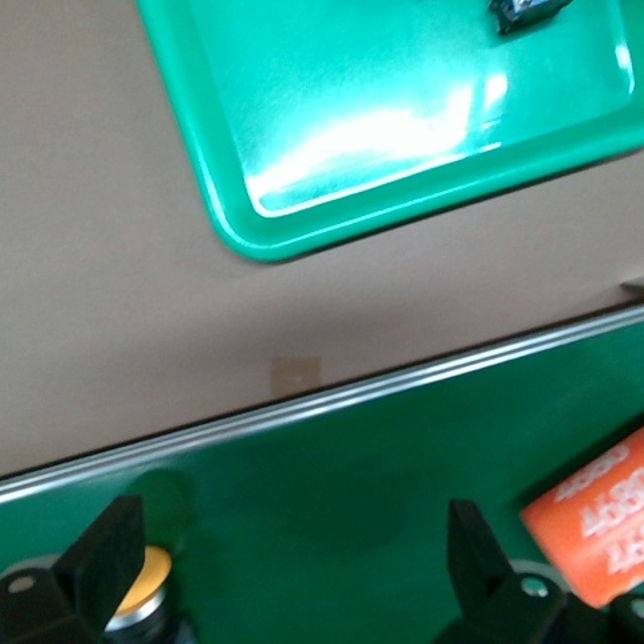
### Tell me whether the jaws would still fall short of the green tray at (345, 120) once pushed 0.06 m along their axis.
Yep.

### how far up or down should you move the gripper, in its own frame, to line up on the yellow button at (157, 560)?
0.055 m down.

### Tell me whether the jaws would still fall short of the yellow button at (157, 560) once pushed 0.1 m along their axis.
Nope.

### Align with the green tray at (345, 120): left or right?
right

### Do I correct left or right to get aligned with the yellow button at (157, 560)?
left

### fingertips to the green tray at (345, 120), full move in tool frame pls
0.018 m right; 0.154 m up; 0.131 m forward.

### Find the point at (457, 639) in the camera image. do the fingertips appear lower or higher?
Higher.

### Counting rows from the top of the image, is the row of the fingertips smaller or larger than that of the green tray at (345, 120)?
Larger.

